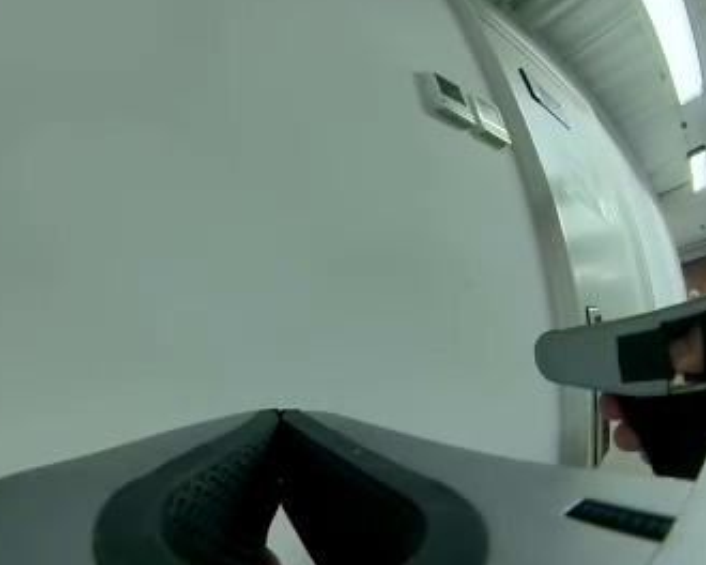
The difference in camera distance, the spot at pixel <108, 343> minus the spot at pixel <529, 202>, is -42.9 cm.
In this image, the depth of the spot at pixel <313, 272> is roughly 28.6 cm.
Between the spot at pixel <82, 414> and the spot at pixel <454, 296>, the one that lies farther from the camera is the spot at pixel <454, 296>.
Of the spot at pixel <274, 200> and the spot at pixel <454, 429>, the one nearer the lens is the spot at pixel <274, 200>.
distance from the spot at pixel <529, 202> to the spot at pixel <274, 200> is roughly 53.8 cm
